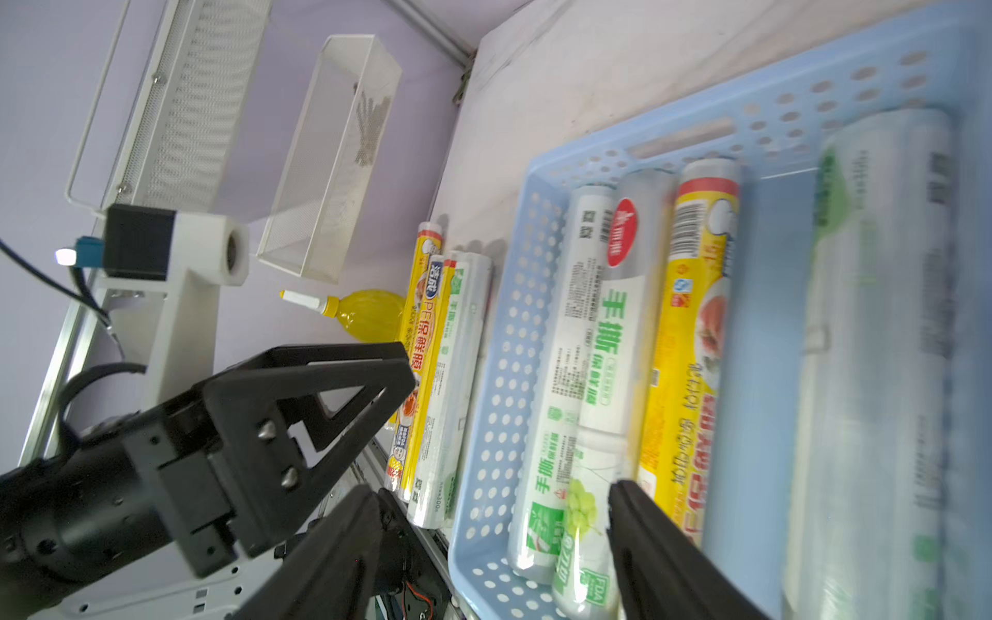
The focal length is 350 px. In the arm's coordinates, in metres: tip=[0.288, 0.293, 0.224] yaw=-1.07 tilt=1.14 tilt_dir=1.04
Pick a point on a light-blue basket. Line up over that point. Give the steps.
Light-blue basket: pixel (762, 119)
Going straight down, the gripper lands at: (735, 489)
Offset right in the image ≈ 0.079 m
Offset up in the image ≈ 0.186 m
Image right, in the arm's axes = (cos(yaw), sin(yaw)) = (cos(-1.07), sin(-1.07)) = (0.480, -0.877)
Image up, in the arm's axes = (-sin(yaw), cos(yaw)) = (0.877, 0.480)
Move = offset right × image right + offset up × image up = 0.079 × (0.480, -0.877) + 0.186 × (0.877, 0.480) = (0.201, 0.020) m
New position = tip + move = (0.288, 0.293) + (0.201, 0.020) = (0.489, 0.313) m
Distance to move = √(0.201² + 0.020²) = 0.202 m
Lined up already (within 0.02 m)? 0.202 ≥ 0.02, so no
